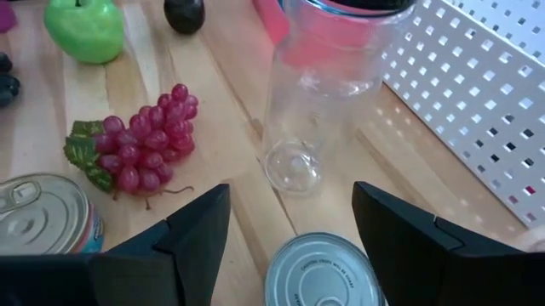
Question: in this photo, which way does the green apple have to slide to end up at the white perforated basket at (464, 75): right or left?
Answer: Right

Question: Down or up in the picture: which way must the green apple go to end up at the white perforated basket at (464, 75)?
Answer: Down

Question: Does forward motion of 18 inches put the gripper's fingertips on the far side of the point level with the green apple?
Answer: Yes

